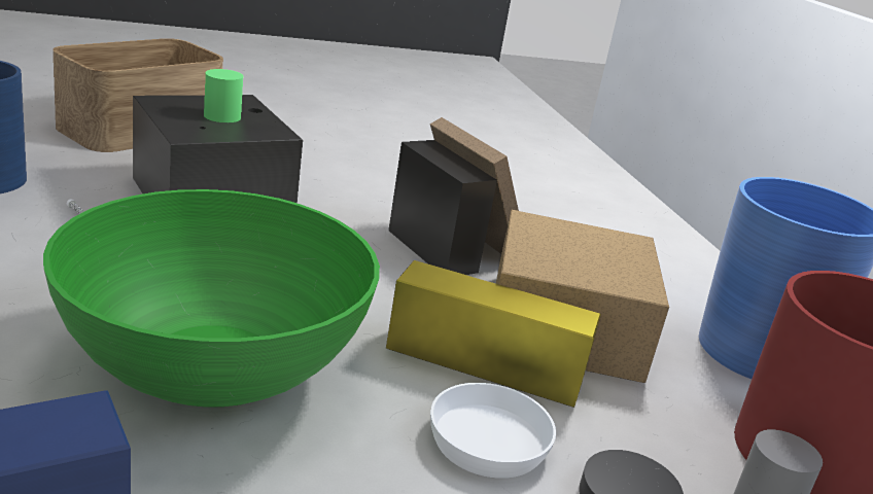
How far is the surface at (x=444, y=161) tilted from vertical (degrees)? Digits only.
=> 90
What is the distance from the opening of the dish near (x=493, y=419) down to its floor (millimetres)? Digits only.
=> 12
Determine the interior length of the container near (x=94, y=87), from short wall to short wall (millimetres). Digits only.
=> 134
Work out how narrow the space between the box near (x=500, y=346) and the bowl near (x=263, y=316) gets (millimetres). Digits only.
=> 22
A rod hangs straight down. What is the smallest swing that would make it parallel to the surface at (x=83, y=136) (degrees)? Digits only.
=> 0
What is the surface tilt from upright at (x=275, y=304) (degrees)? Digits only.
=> 49
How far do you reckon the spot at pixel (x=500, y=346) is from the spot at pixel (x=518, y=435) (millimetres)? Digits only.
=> 59
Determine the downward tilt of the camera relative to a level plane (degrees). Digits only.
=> 25
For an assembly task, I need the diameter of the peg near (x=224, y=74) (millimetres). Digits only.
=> 28
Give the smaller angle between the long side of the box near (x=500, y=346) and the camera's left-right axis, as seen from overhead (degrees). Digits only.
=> 18
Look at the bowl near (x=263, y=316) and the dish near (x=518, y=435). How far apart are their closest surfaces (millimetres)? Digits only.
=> 58
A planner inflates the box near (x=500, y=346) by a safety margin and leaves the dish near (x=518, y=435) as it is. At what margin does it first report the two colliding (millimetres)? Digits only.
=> 22
